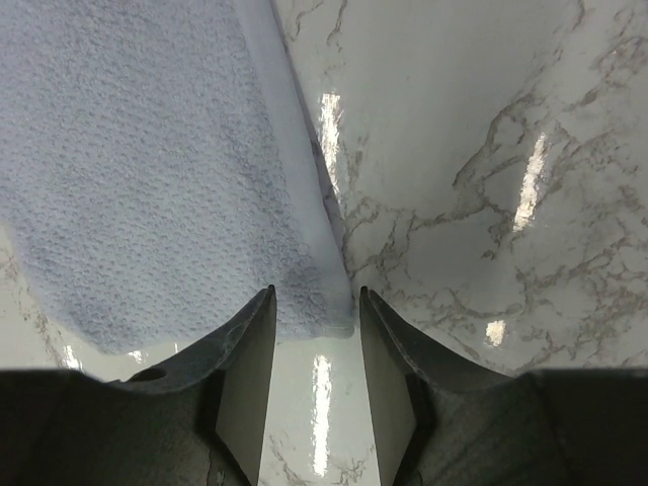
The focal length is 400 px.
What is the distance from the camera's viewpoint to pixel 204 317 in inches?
7.31

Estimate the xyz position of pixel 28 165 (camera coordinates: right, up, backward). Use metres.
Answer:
(-0.136, 0.036, -0.182)

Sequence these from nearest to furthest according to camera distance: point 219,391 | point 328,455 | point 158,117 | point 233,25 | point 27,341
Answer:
point 219,391, point 233,25, point 158,117, point 328,455, point 27,341

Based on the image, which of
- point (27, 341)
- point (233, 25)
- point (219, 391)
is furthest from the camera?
point (27, 341)

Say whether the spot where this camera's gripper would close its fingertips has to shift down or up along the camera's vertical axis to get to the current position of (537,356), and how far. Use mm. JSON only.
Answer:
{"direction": "down", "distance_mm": 18}

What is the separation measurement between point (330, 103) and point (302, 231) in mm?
48

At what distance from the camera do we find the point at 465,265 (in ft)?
0.44

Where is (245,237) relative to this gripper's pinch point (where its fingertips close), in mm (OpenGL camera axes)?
(-30, 23, -14)

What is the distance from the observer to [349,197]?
14.1 cm

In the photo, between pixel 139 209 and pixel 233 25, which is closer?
pixel 233 25

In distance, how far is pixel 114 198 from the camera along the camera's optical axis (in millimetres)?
177

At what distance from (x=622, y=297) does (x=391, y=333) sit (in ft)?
0.26

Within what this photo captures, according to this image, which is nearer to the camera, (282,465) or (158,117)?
(158,117)

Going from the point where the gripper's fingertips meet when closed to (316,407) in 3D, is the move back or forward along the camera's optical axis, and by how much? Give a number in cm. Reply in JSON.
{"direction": "forward", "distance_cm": 3.1}

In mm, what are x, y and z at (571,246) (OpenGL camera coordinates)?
(77, -1, -121)

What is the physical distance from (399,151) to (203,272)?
0.10m

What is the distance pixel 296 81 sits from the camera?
13.4cm

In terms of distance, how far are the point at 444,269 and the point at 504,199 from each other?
3.1cm

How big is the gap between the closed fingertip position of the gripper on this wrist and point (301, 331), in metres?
0.03

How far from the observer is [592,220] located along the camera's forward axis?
117 millimetres

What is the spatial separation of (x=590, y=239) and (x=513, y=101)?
4.8 centimetres

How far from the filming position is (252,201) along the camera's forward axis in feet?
0.51

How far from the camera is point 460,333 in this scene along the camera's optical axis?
143mm

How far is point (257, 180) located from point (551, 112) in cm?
9.9

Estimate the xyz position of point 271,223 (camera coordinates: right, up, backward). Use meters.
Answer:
(-0.020, 0.008, -0.156)

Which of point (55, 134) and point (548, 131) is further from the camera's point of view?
point (55, 134)

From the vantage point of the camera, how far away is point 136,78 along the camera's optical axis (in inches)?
6.13
